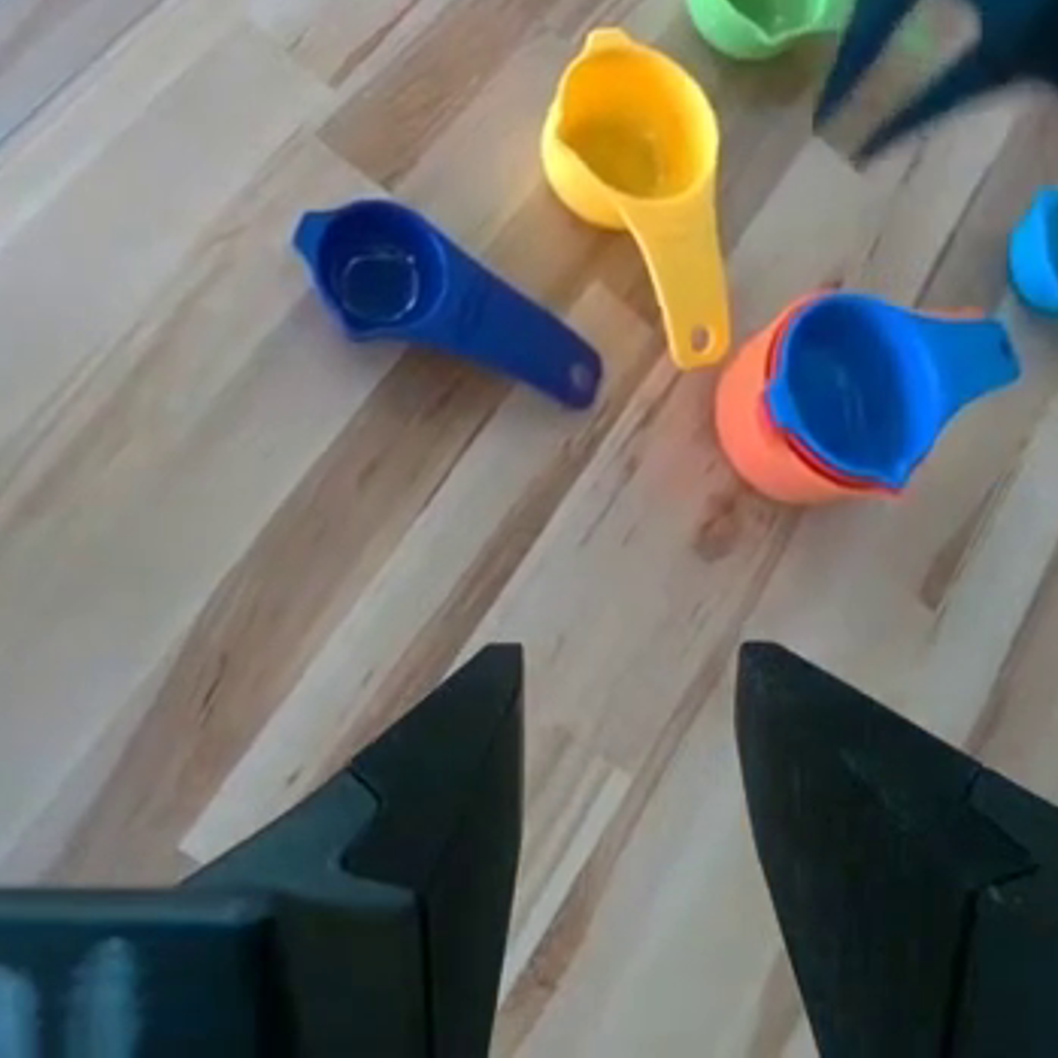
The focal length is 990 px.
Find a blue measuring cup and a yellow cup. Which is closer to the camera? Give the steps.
Blue measuring cup: pixel (407, 289), depth ≈ 39.3 cm
Yellow cup: pixel (629, 147), depth ≈ 43.5 cm
Depths: 39.3 < 43.5
Closer to the camera: blue measuring cup
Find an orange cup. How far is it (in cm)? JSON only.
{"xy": [777, 468], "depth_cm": 40.1}
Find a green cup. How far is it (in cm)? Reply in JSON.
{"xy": [744, 28], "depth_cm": 44.7}
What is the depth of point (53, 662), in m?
0.34
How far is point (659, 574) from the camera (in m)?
0.42
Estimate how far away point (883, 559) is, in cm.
45.7
